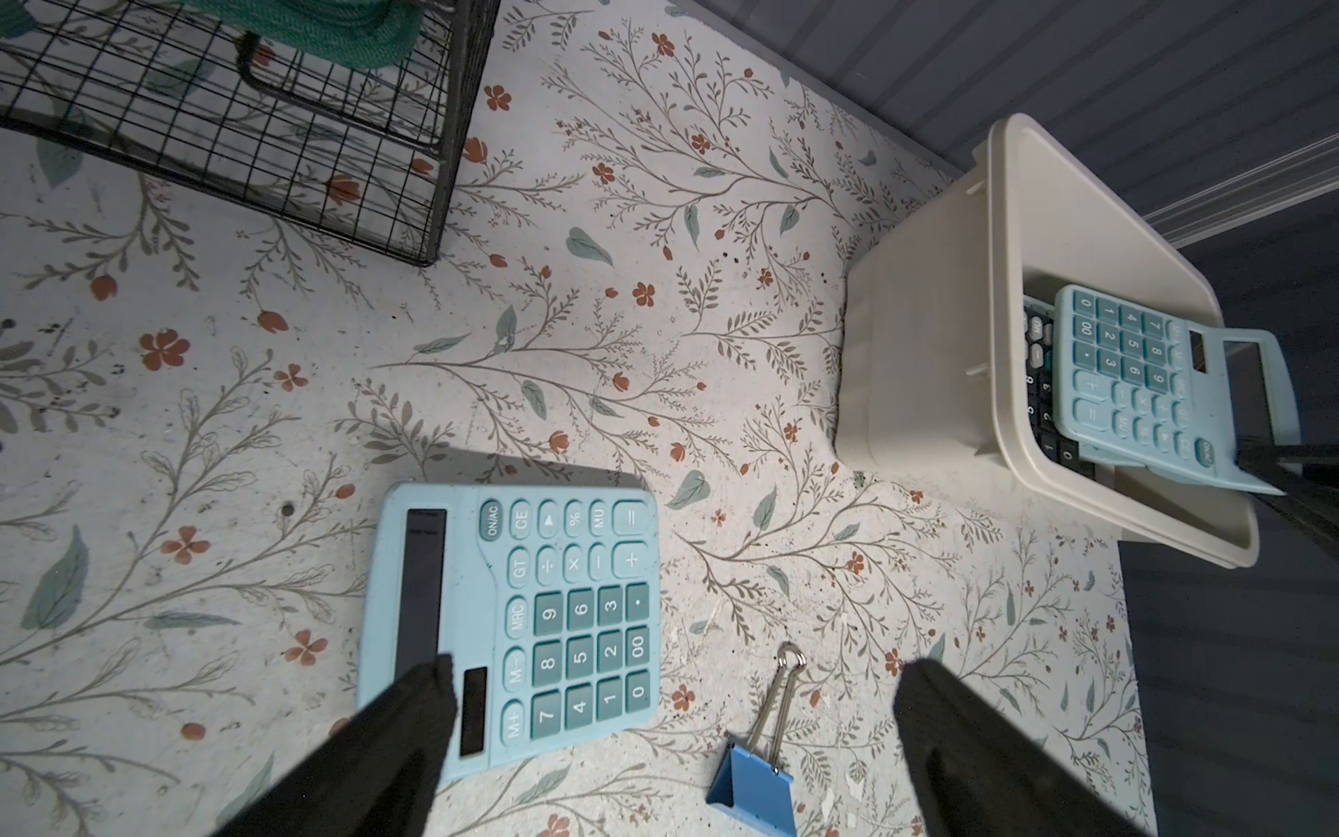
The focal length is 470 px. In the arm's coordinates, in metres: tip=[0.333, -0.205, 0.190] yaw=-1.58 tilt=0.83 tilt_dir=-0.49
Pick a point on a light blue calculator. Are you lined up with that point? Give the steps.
Light blue calculator: at (513, 579)
Where the gripper would land if it went straight down: (527, 603)
Gap right in the picture ≈ -0.008 m
Gap up in the picture ≈ 0.010 m
Picture right, in the arm's axes = (cos(yaw), sin(yaw)) = (cos(-1.58), sin(-1.58)) = (-0.009, -1.000)
Picture up, in the arm's axes = (-sin(yaw), cos(yaw)) = (1.000, -0.009)
Move = gap right · picture right + gap up · picture up = -0.008 · (-0.009, -1.000) + 0.010 · (1.000, -0.009) = (0.010, 0.008) m
Goal = tip + move = (0.333, -0.205) + (0.010, 0.008) = (0.343, -0.197) m
Length of the move = √(0.010² + 0.008²) = 0.013 m
Lined up (within 0.02 m)? 0.013 < 0.02, so yes
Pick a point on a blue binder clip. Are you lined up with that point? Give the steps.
Blue binder clip: at (750, 786)
Where the gripper would land if it went straight down: (527, 603)
Gap right in the picture ≈ 0.133 m
Gap up in the picture ≈ -0.102 m
Picture right, in the arm's axes = (cos(yaw), sin(yaw)) = (cos(-1.58), sin(-1.58)) = (-0.009, -1.000)
Picture up, in the arm's axes = (-sin(yaw), cos(yaw)) = (1.000, -0.009)
Move = gap right · picture right + gap up · picture up = 0.133 · (-0.009, -1.000) + (-0.102) · (1.000, -0.009) = (-0.103, -0.132) m
Goal = tip + move = (0.333, -0.205) + (-0.103, -0.132) = (0.230, -0.337) m
Length of the move = √((-0.103)² + (-0.132)²) = 0.167 m
Lined up (within 0.02 m)? 0.167 ≥ 0.02, so no
